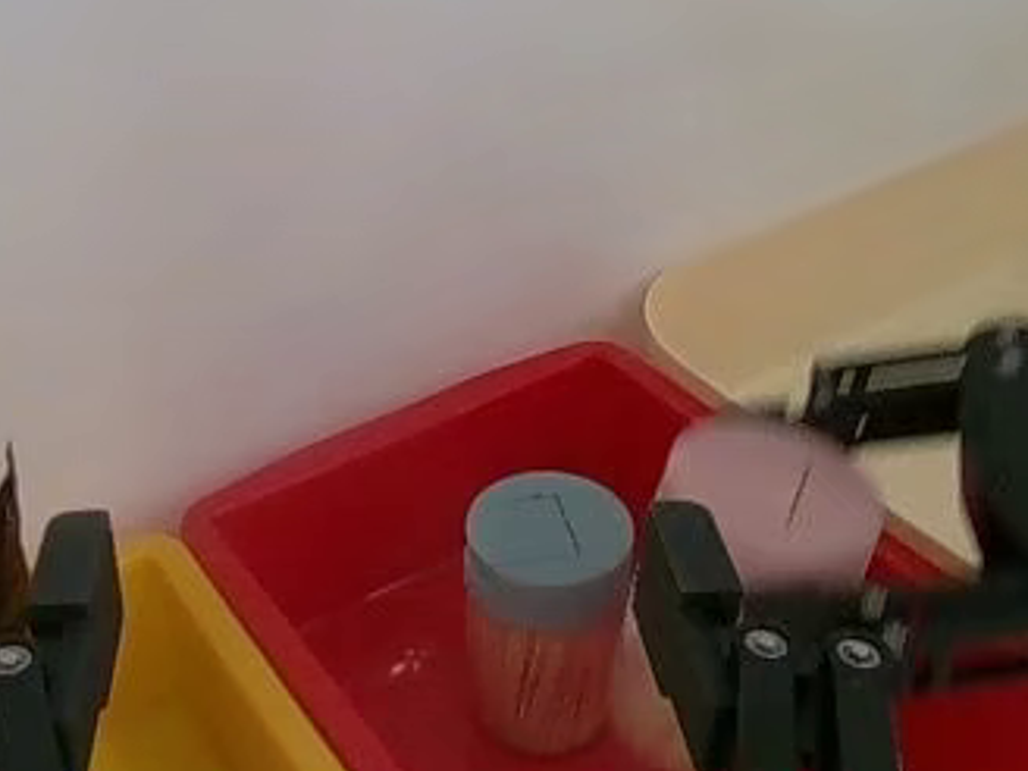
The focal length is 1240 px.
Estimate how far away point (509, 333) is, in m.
0.469
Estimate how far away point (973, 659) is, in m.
0.254
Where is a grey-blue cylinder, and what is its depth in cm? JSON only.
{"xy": [546, 603], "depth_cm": 35.6}
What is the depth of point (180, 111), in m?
0.354
